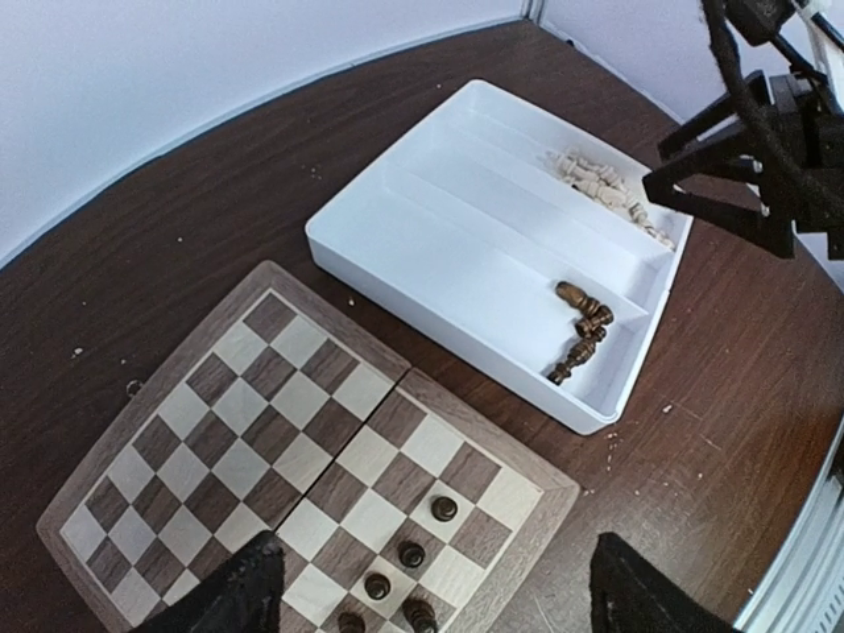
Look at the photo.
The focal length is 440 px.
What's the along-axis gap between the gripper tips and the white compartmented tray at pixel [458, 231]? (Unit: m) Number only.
0.320

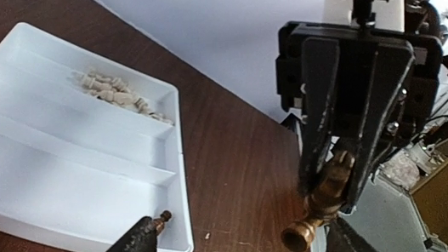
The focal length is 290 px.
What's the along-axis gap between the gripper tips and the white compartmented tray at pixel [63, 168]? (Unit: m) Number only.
0.137

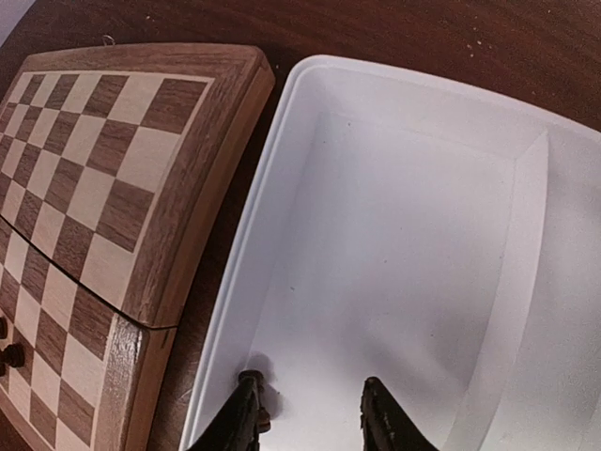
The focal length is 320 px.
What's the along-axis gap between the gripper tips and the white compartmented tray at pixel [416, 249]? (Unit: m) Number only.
0.052

